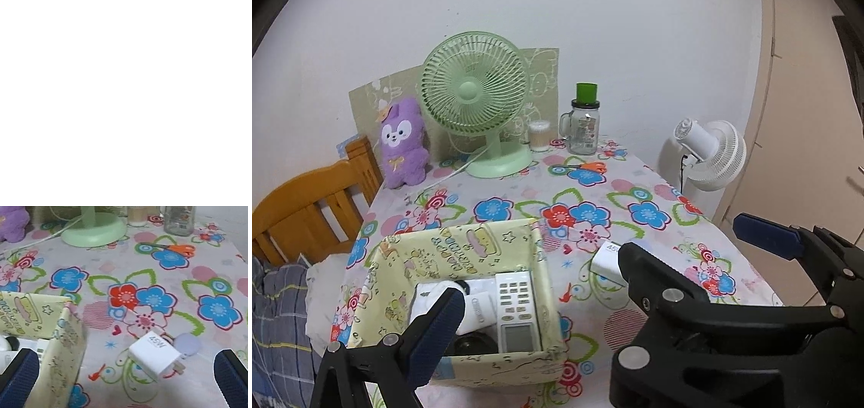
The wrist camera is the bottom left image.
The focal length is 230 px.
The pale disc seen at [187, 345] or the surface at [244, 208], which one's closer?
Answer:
The pale disc seen at [187, 345].
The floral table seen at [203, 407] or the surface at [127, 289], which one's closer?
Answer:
The floral table seen at [203, 407].
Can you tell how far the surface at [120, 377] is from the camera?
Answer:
About 29.7 centimeters.
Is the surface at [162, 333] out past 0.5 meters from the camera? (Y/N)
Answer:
N.
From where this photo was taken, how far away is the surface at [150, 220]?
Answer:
About 62.4 centimeters.
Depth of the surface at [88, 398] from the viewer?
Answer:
About 27.6 centimeters.
